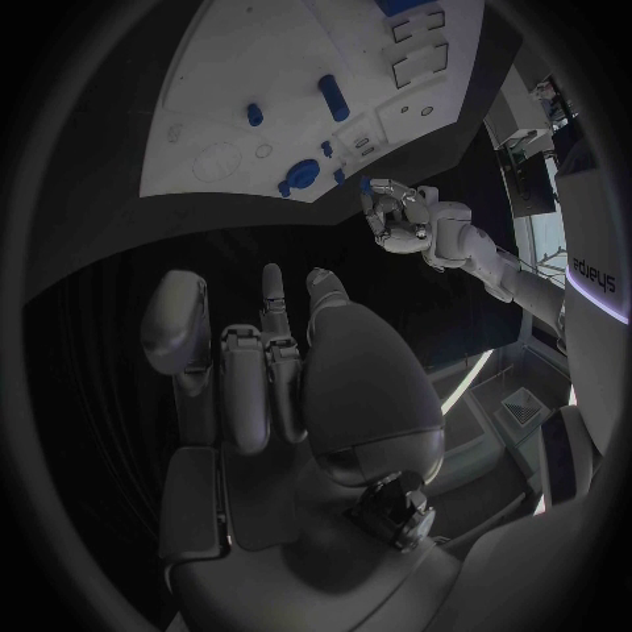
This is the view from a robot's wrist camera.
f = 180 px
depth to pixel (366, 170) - 382 mm
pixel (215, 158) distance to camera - 175 mm
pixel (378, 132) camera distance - 236 mm
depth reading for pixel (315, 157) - 271 mm
